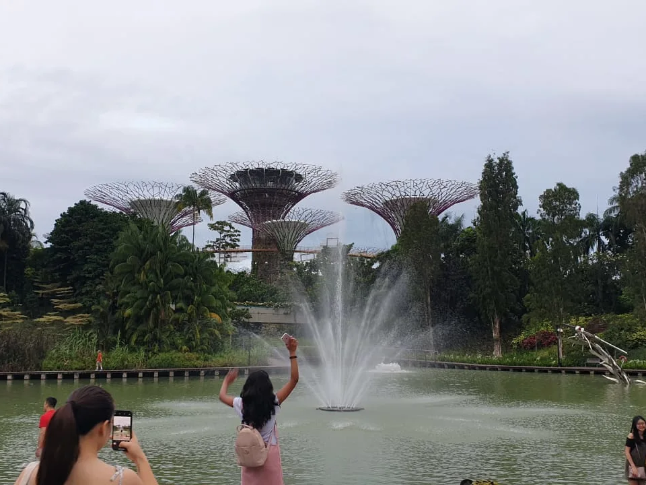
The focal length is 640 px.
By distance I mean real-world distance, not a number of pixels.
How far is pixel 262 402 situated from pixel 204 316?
106 feet

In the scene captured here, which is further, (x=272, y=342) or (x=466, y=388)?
(x=272, y=342)

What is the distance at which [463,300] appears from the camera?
4899 cm

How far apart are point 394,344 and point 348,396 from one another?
96.1 feet

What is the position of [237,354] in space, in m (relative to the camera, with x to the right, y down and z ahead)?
(-4.64, 6.11, 35.00)

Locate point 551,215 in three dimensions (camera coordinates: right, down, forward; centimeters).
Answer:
(1477, -172, 4217)

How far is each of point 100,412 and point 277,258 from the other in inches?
2373

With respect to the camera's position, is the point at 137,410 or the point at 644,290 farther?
the point at 644,290

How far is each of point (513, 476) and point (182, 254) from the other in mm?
27977

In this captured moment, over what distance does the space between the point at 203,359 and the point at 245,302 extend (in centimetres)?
1855

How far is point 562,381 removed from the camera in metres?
28.4

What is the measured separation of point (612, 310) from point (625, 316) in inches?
222

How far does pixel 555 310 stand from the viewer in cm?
3886

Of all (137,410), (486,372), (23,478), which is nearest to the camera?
(23,478)

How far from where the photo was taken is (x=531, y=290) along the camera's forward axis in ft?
136

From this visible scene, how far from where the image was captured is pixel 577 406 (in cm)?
1918

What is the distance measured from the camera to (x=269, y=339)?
146ft

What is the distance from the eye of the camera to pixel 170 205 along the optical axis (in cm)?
5961

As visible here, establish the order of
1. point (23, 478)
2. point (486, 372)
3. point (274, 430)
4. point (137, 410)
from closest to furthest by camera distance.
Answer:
point (23, 478), point (274, 430), point (137, 410), point (486, 372)

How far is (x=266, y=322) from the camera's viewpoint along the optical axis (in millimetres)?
48365

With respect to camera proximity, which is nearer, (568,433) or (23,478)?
(23,478)

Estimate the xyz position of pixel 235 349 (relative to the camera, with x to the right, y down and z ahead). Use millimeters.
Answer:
(-5011, 6128, 36899)

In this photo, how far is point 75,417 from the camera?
234 cm
